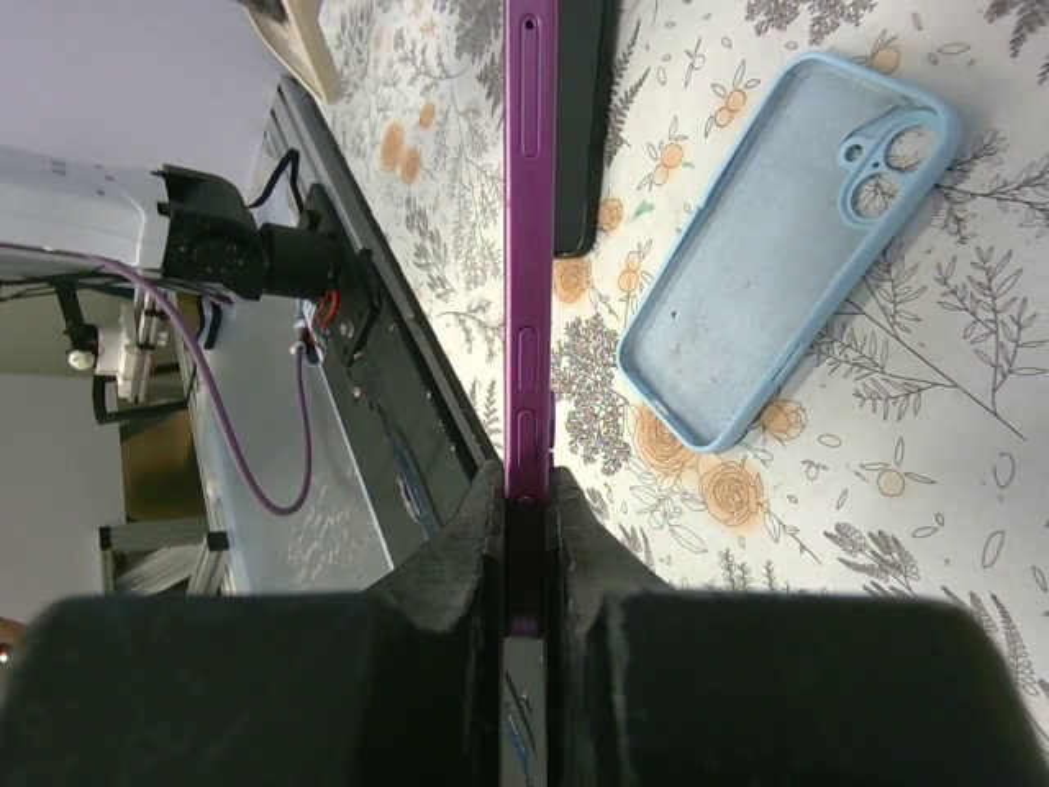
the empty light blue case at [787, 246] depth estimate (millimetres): 252
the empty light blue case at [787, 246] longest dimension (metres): 0.15
